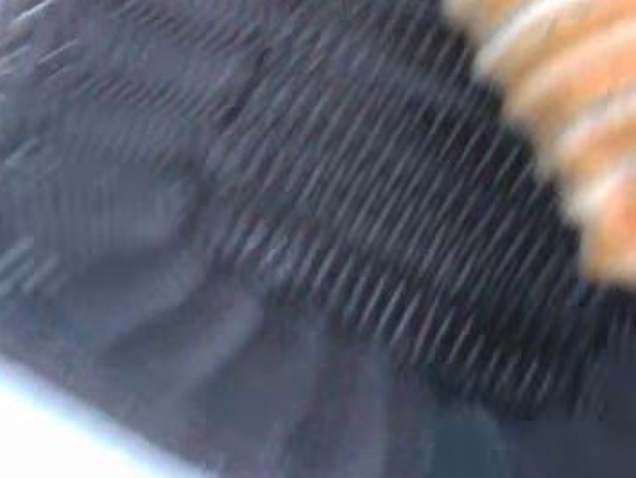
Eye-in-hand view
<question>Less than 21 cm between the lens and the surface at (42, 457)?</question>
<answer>no</answer>
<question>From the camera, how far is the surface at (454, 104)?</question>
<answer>36 cm</answer>
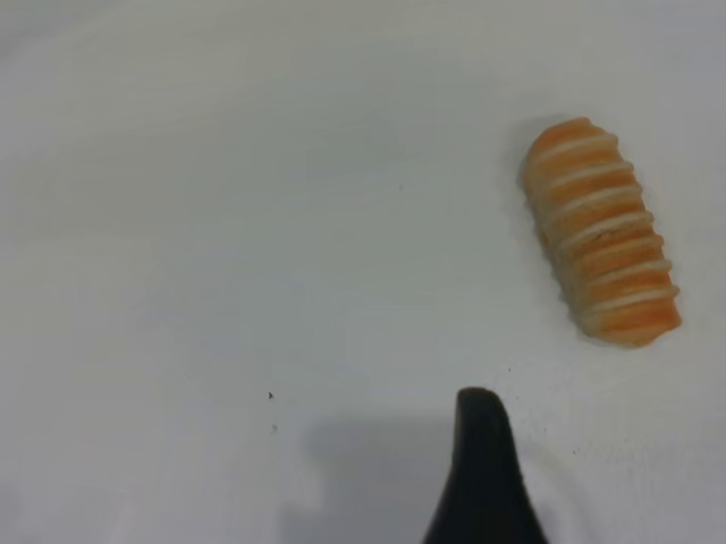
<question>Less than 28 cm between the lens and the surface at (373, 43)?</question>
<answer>no</answer>
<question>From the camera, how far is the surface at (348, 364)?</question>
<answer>45 cm</answer>
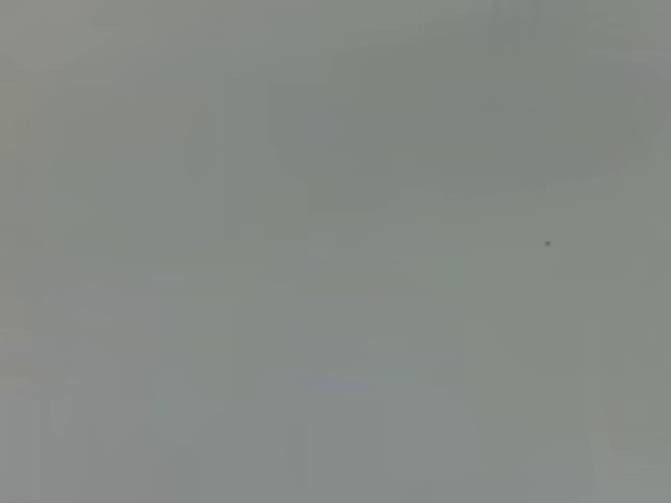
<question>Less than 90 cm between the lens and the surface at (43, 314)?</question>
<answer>yes</answer>
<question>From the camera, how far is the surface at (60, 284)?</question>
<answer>50 cm</answer>
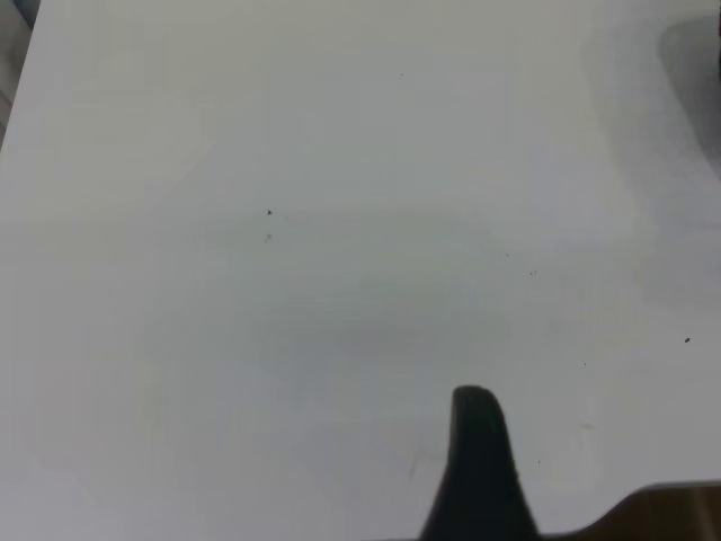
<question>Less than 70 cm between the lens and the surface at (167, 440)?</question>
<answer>yes</answer>
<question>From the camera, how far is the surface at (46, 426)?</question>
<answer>42 cm</answer>
